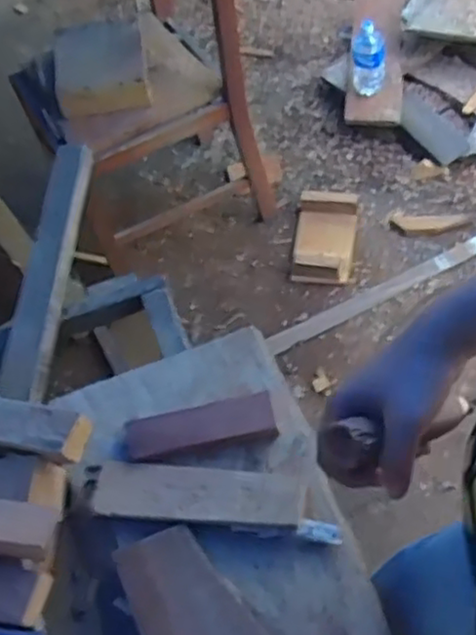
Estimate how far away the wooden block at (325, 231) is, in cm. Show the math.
Edge pixels: (324, 191), (324, 283)
Real span ≈ 24.2 cm
Span in pixels = 283 - 191 = 92 px
Focal length ≈ 680 px
Distance from the camera = focal length · real span / span in pixels = 680 · 24.2 / 92 = 178.9 cm
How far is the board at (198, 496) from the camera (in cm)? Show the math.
Edge pixels: (92, 489), (306, 502)
Real span ≈ 24.2 cm
Span in pixels = √((306 - 92)² + (502 - 489)²) = 214 px
Distance from the camera = focal length · real span / span in pixels = 680 · 24.2 / 214 = 76.9 cm
